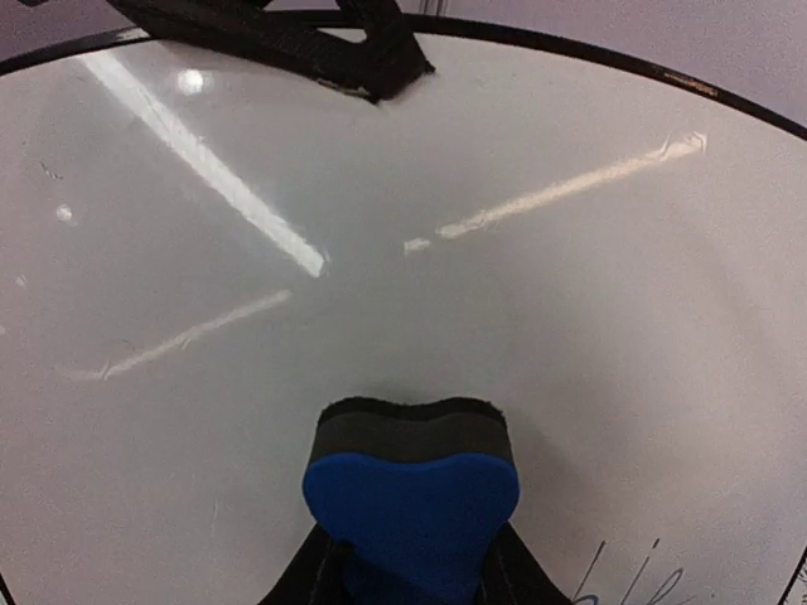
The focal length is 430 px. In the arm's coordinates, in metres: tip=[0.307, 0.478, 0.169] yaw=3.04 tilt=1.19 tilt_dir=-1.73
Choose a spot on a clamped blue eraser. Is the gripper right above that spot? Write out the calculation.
Clamped blue eraser: pixel (410, 484)
Spot straight below the gripper: (411, 520)
Gap right in the picture ≈ -0.006 m
Gap up in the picture ≈ -0.004 m
Picture right, in the arm's axes = (cos(yaw), sin(yaw)) = (cos(3.04), sin(3.04)) = (-0.995, 0.101)
Picture up, in the arm's axes = (-sin(yaw), cos(yaw)) = (-0.101, -0.995)
Move = gap right × picture right + gap up × picture up = -0.006 × (-0.995, 0.101) + (-0.004) × (-0.101, -0.995) = (0.006, 0.003) m
Target = tip + move = (0.307, 0.478) + (0.006, 0.003) = (0.313, 0.481) m
Distance to move = √(0.006² + 0.003²) = 0.007 m
Lined up (within 0.02 m)? 0.007 < 0.02, so yes
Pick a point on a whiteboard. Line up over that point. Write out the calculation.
Whiteboard: pixel (559, 238)
Spot straight below the gripper: (411, 520)
Gap right in the picture ≈ 0.035 m
Gap up in the picture ≈ 0.060 m
Picture right, in the arm's axes = (cos(yaw), sin(yaw)) = (cos(3.04), sin(3.04)) = (-0.995, 0.101)
Picture up, in the arm's axes = (-sin(yaw), cos(yaw)) = (-0.101, -0.995)
Move = gap right × picture right + gap up × picture up = 0.035 × (-0.995, 0.101) + 0.060 × (-0.101, -0.995) = (-0.041, -0.056) m
Target = tip + move = (0.307, 0.478) + (-0.041, -0.056) = (0.266, 0.422) m
Distance to move = √((-0.041)² + (-0.056)²) = 0.069 m
Lined up before the move (within 0.02 m)? 0.069 ≥ 0.02, so no
